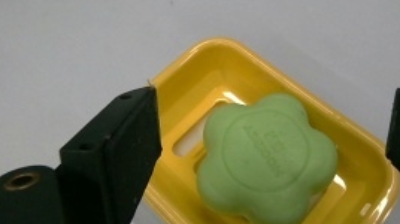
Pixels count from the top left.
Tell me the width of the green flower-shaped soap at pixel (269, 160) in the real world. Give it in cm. 6.1 cm
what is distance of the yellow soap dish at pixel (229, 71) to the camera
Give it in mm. 194 mm
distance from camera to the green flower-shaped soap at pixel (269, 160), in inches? 5.5 in
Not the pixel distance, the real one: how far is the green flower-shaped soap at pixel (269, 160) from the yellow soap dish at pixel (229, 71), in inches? 2.8 in
